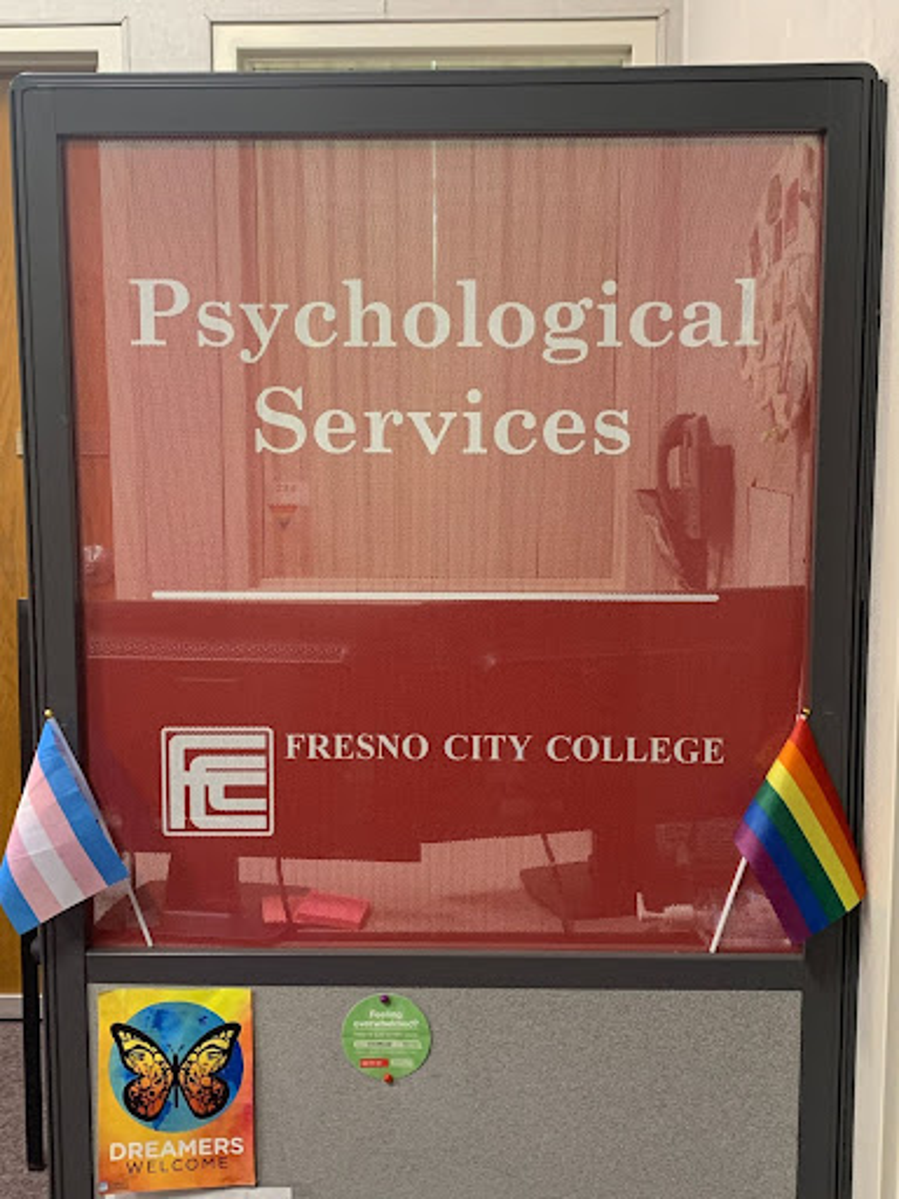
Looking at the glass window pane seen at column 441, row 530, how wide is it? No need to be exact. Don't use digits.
two feet
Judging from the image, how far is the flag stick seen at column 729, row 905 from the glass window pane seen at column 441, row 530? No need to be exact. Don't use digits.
one foot
